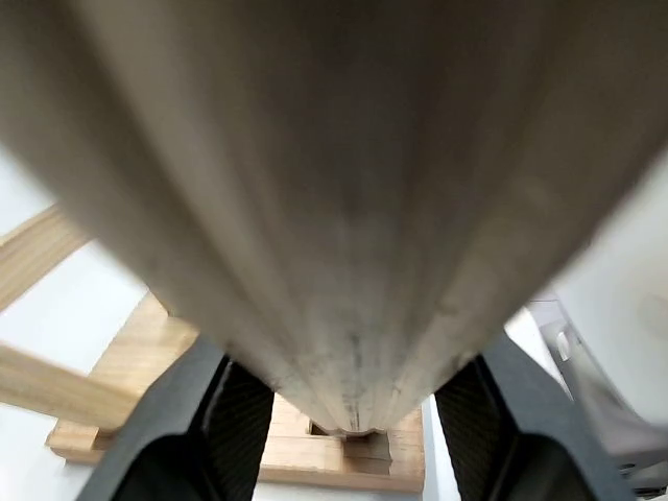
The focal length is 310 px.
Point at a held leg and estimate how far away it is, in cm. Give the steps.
Pixel: (335, 208)
Edge pixels: (70, 215), (606, 215)
Size in pixels = 606 - 70 = 536 px
Actual size ≈ 6.2 cm
Distance = focal length · actual size / size in pixels = 310 · 6.2 / 536 = 3.6 cm
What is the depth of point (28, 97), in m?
0.029
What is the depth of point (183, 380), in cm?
6.0
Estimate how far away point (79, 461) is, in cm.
20.9
